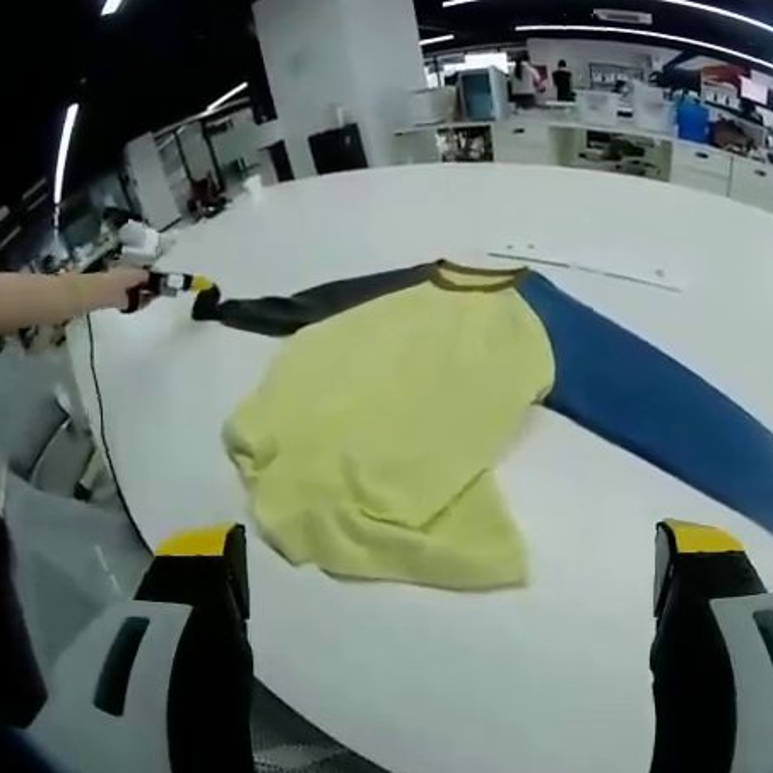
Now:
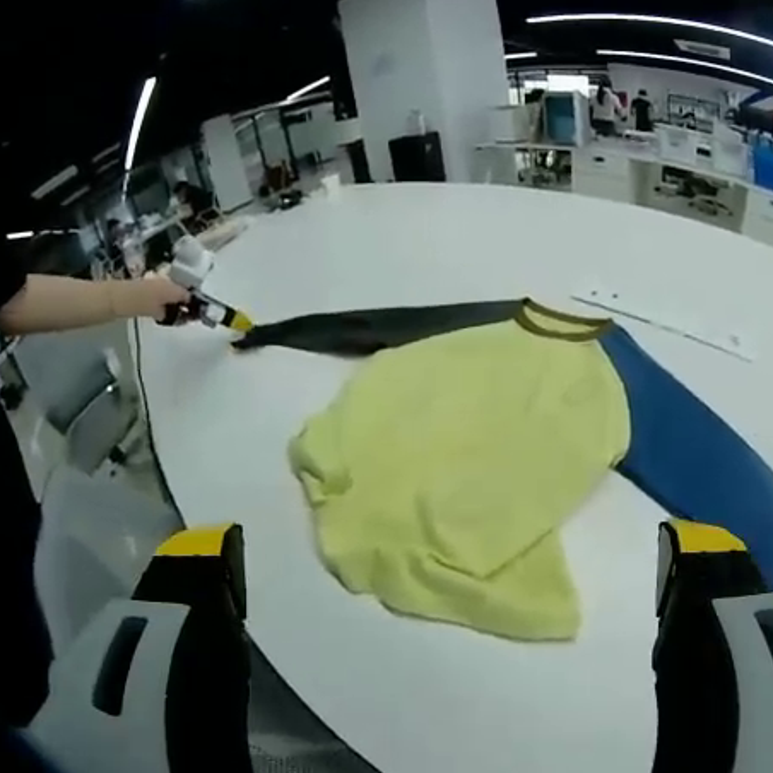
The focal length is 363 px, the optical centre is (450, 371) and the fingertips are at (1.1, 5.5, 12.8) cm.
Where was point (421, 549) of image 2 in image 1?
[350, 506]
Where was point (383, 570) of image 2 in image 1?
[317, 533]
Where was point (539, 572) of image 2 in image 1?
[478, 515]
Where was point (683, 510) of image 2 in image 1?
[625, 438]
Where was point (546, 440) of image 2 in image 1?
[468, 386]
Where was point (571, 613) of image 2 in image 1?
[517, 552]
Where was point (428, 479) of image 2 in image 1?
[351, 440]
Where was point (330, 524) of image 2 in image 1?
[263, 497]
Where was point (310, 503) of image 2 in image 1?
[244, 481]
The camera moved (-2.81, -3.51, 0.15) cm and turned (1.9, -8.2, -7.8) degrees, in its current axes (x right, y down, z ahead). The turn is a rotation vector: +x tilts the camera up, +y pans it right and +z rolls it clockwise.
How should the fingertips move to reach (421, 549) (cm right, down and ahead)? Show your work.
Match in image 1: (350, 506)
Lens distortion: too large to triangulate
Depth by eye ~ 25.2 cm
Right of the camera ~ -2.2 cm
Down from the camera ~ 13.6 cm
Offset = (right, down, depth) - fingertips = (-2.2, 13.6, 25.2) - (1.1, 5.5, 12.8) = (-3.3, 8.1, 12.4) cm
Would the fingertips close on that exact spot? no
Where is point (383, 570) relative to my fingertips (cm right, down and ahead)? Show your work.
Match in image 1: (317, 533)
Lens distortion: too large to triangulate
Depth by eye ~ 24.1 cm
Right of the camera ~ -5.0 cm
Down from the camera ~ 15.0 cm
Offset = (right, down, depth) - fingertips = (-5.0, 15.0, 24.1) - (1.1, 5.5, 12.8) = (-6.1, 9.5, 11.3) cm
Would the fingertips close on that exact spot? no
